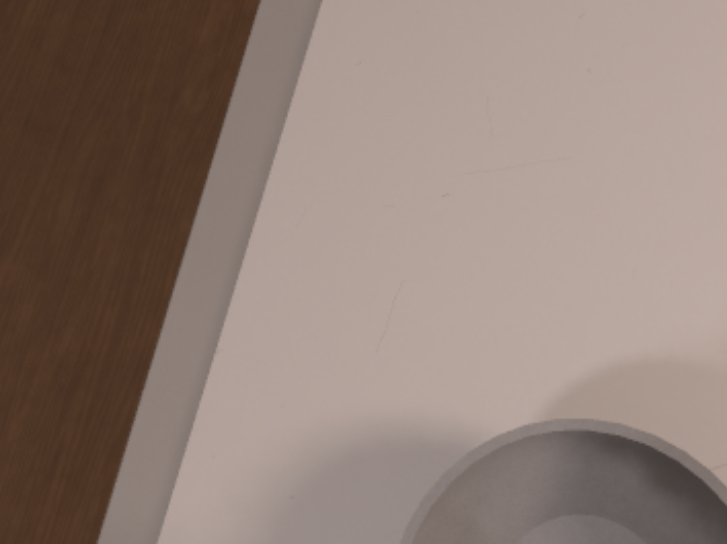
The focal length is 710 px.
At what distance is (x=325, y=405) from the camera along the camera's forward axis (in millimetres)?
235

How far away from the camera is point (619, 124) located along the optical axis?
0.775 feet

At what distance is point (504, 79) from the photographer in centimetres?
25.8

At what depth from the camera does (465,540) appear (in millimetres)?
192

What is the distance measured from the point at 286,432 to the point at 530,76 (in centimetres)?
15.0

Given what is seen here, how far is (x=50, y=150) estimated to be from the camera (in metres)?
1.421

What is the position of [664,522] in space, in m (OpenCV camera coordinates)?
(0.081, 0.068, 0.179)

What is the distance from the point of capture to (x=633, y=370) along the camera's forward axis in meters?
0.205

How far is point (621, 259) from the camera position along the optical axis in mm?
219

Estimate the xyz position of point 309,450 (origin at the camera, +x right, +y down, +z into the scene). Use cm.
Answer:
(-1.7, 5.7, 23.1)

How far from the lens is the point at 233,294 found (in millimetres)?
261

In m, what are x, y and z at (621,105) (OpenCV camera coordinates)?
(0.089, -0.057, 0.238)

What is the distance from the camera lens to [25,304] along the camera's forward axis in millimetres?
1309
